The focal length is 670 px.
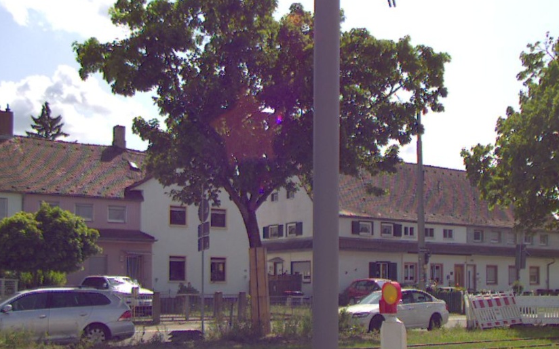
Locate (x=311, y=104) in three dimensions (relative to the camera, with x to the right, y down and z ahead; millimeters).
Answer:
(313, -687, 7082)

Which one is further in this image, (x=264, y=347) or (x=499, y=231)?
(x=499, y=231)

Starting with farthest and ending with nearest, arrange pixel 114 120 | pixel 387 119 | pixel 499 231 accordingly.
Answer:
1. pixel 499 231
2. pixel 114 120
3. pixel 387 119

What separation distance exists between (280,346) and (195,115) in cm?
568

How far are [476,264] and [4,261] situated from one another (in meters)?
36.2

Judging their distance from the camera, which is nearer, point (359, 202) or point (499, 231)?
point (359, 202)

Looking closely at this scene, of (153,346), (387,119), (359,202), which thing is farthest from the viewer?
(359,202)

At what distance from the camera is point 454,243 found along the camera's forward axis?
4796cm

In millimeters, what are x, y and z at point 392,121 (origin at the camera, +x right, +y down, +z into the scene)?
(3009, -1324, 18544)

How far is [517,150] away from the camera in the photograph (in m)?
24.6

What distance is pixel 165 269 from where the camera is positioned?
116ft

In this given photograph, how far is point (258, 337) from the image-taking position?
51.5ft

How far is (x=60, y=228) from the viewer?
23.0m

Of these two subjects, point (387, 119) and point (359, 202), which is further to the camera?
point (359, 202)

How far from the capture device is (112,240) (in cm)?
3367

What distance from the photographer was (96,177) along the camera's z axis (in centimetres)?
3501

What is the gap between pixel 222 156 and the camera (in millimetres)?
16605

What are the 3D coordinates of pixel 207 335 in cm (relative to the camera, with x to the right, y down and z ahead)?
(-188, 402, 1702)

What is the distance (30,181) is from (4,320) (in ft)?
63.9

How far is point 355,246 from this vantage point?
4305 cm

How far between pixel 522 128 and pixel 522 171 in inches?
92.8

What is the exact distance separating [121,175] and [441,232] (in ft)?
77.3

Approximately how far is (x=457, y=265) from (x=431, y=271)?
274 centimetres
